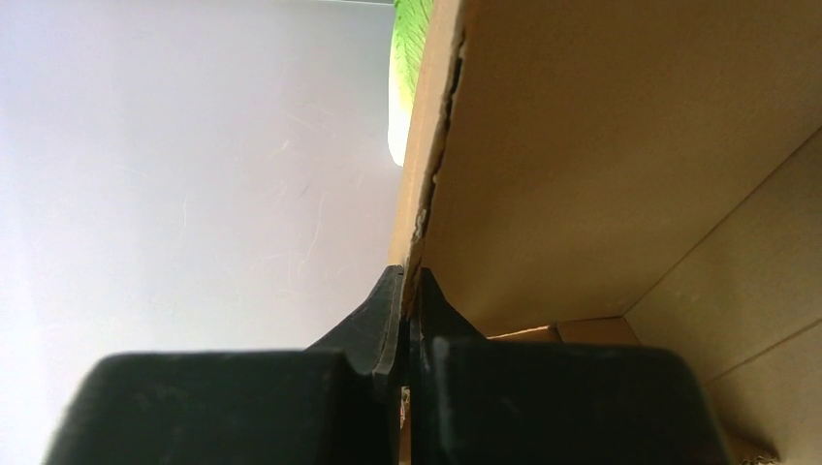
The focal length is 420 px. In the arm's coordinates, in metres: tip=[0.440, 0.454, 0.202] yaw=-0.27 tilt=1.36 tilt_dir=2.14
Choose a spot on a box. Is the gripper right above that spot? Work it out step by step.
Box: at (612, 188)
Spot straight below the gripper: (773, 246)
Offset right in the picture ≈ -0.014 m
Offset up in the picture ≈ 0.029 m
Picture right, in the arm's axes = (cos(yaw), sin(yaw)) = (cos(-0.27), sin(-0.27)) = (0.964, -0.267)
Picture up, in the arm's axes = (-sin(yaw), cos(yaw)) = (0.267, 0.964)
Move = offset right · picture right + offset up · picture up = -0.014 · (0.964, -0.267) + 0.029 · (0.267, 0.964) = (-0.006, 0.032) m
Target = tip + move = (0.440, 0.454) + (-0.006, 0.032) = (0.434, 0.486) m
Length of the move = √((-0.006)² + 0.032²) = 0.033 m
Lined up (within 0.02 m)? 0.033 ≥ 0.02, so no
